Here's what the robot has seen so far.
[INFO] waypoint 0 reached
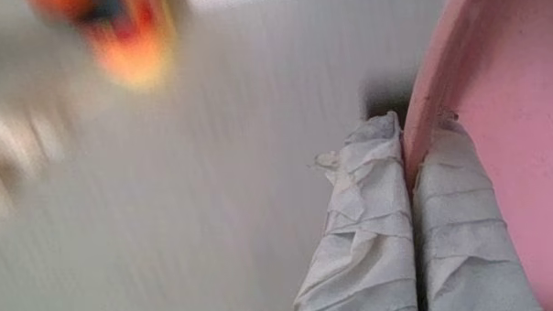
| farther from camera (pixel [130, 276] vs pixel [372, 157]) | Pixel [130, 276]. |
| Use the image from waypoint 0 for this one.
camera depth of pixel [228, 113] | 15.7 inches. |
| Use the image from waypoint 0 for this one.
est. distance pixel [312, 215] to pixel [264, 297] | 2.2 inches. |
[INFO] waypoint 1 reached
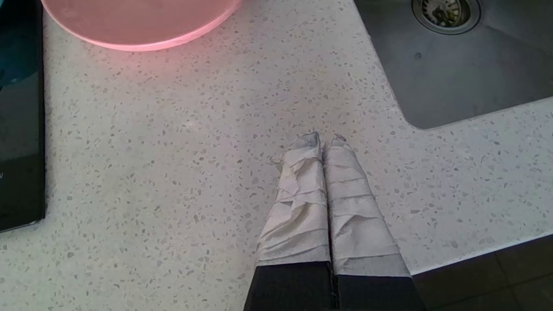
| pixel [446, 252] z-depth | 9.4 inches. |
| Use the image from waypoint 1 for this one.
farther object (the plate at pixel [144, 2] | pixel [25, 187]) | The plate at pixel [144, 2]. |
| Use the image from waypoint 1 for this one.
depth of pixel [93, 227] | 9.9 inches. |
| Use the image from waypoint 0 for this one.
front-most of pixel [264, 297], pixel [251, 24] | Pixel [264, 297]. |
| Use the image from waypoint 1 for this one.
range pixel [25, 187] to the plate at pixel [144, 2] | 8.1 inches. |
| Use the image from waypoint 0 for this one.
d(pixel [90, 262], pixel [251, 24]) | 7.4 inches. |
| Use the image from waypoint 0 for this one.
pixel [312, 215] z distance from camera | 14.2 inches. |
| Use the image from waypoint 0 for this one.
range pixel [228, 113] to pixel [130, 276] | 4.7 inches. |
